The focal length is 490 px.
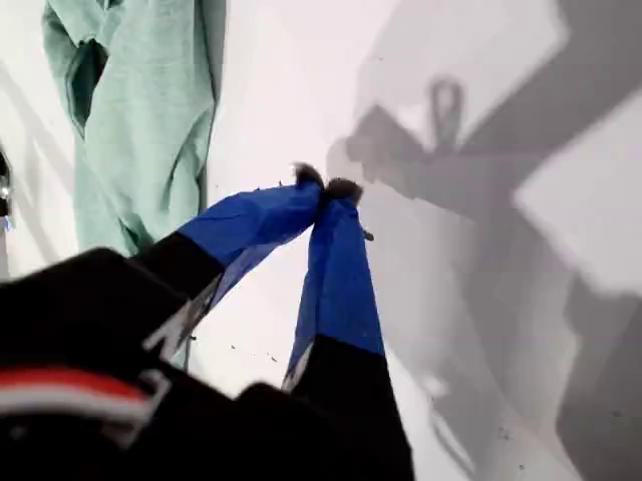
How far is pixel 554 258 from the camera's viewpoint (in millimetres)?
136

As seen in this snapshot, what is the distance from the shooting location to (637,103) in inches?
4.46
